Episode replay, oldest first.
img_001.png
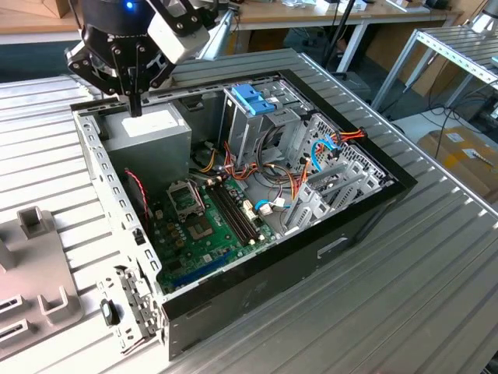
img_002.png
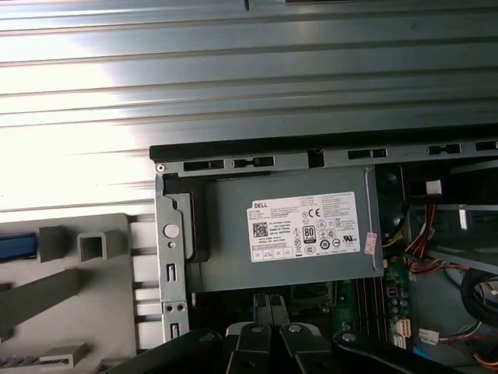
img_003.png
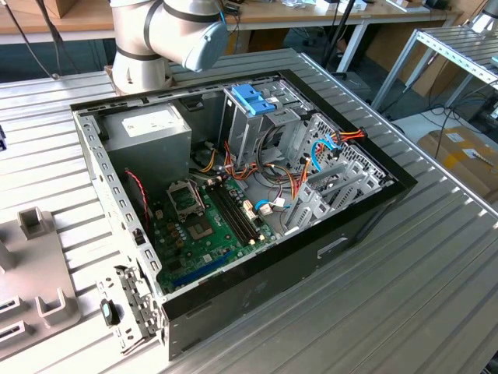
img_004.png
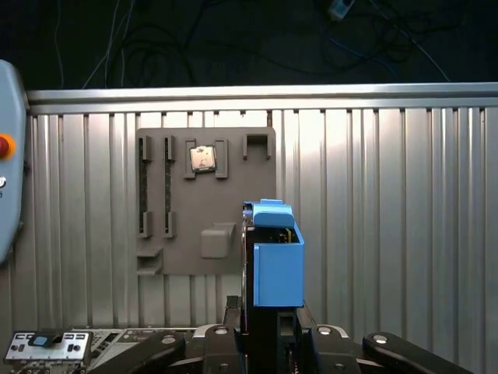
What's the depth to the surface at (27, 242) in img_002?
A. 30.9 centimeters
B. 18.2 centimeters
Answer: A.
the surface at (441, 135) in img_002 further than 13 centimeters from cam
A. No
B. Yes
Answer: B.
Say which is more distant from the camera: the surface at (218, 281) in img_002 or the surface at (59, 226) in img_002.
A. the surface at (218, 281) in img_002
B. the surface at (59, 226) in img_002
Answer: B.
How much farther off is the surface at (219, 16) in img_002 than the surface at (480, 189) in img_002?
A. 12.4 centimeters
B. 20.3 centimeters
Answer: A.
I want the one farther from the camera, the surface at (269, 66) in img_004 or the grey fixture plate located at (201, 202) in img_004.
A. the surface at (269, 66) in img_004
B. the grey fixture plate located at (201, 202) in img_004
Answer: A.
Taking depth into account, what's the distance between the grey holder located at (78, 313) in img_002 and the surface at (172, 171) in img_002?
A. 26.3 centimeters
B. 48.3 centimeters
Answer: A.
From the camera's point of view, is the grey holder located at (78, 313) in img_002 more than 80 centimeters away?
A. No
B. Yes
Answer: A.
